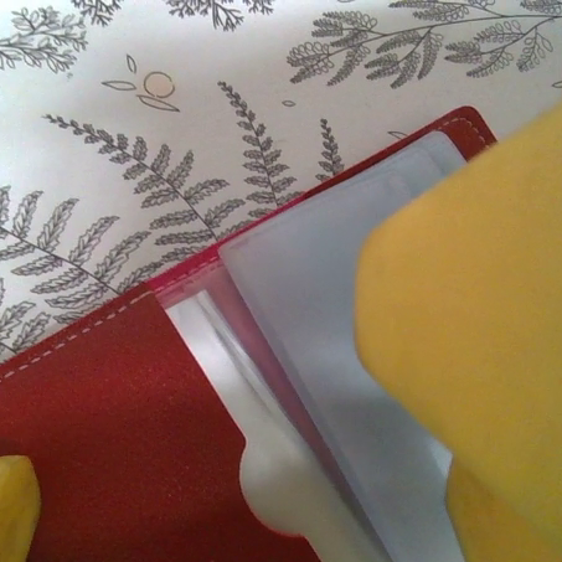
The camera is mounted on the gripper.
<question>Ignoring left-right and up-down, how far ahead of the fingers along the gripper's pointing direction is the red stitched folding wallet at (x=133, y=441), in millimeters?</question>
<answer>7 mm</answer>
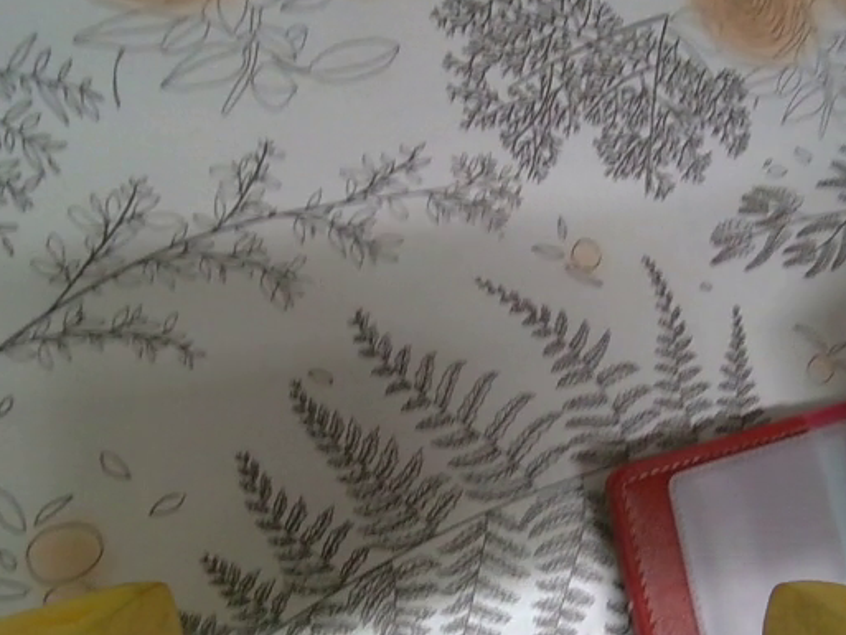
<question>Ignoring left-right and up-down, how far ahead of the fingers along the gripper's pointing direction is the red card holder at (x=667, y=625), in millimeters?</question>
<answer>40 mm</answer>
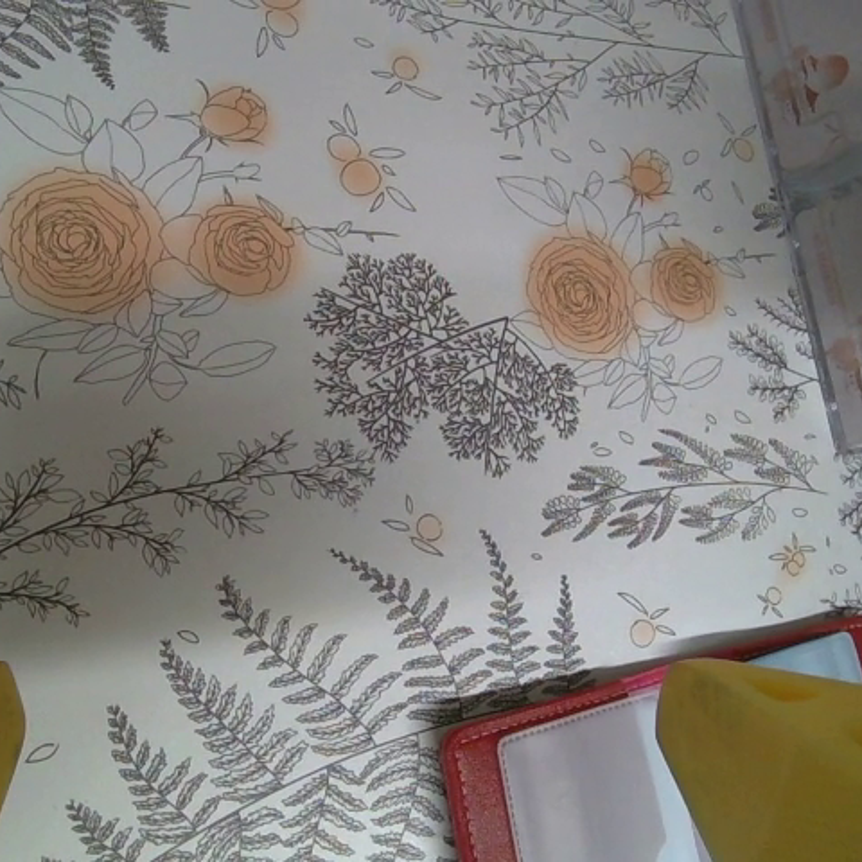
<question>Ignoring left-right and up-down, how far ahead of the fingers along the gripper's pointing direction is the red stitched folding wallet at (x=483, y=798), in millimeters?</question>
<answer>47 mm</answer>
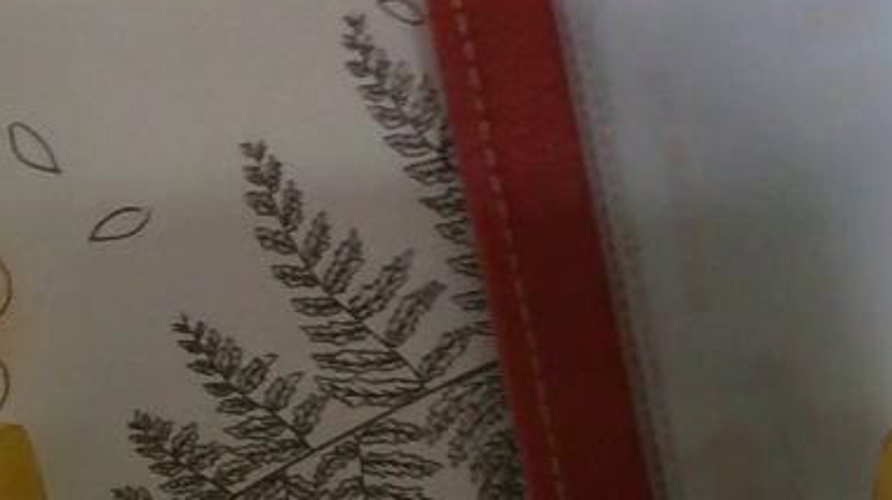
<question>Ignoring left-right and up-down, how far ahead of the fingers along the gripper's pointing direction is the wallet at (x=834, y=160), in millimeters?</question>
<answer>27 mm</answer>
